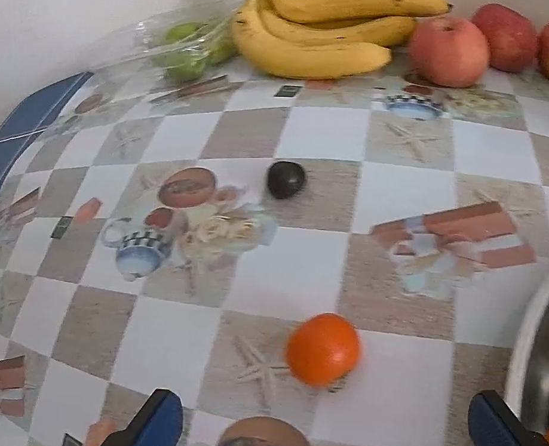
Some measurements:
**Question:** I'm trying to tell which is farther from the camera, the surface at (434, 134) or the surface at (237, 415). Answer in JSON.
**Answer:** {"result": "surface at (434, 134)"}

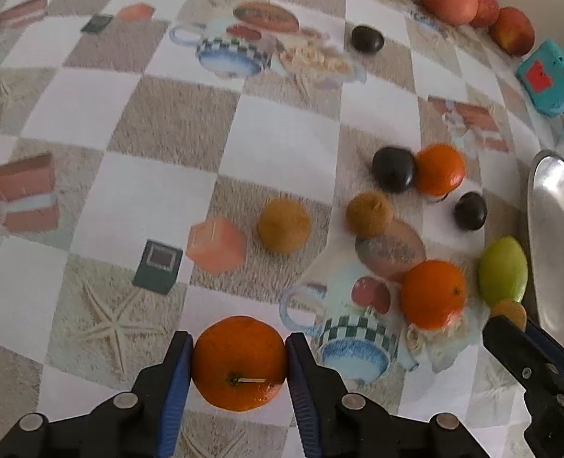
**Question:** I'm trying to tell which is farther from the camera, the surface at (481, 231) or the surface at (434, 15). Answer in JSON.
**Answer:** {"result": "surface at (434, 15)"}

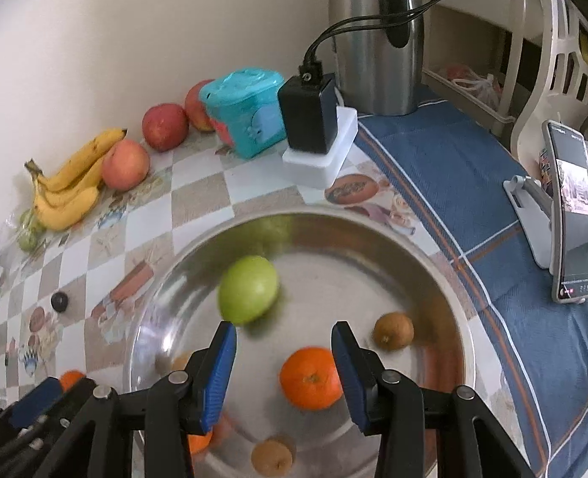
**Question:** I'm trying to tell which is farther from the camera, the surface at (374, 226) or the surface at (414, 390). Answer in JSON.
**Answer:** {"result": "surface at (374, 226)"}

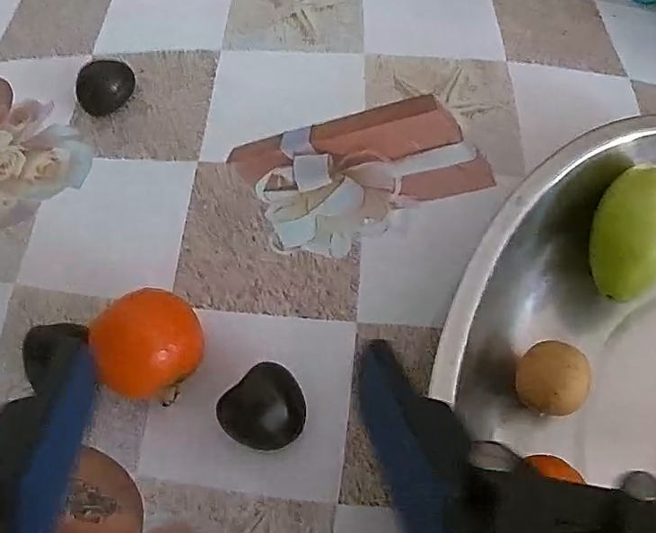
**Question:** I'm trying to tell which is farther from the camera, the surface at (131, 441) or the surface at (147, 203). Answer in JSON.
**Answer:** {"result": "surface at (147, 203)"}

